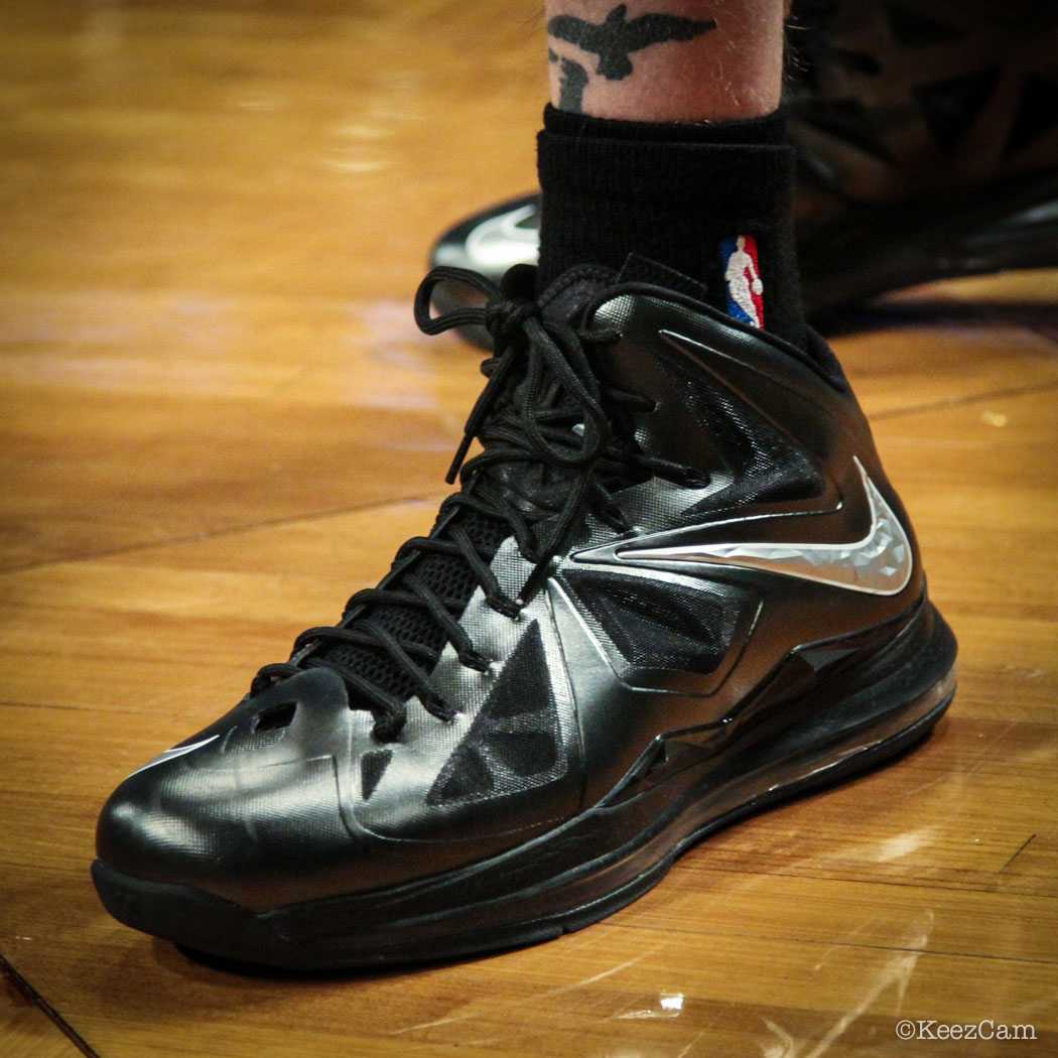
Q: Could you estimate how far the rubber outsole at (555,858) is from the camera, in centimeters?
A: The camera is 68.6 centimeters from the rubber outsole at (555,858).
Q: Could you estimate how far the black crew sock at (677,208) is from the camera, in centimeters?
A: Looks like 71.5 centimeters.
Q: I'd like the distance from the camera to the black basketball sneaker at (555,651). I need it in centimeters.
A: Maybe 69.9 centimeters.
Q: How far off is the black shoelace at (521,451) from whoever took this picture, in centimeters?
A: About 71.3 centimeters from the camera.
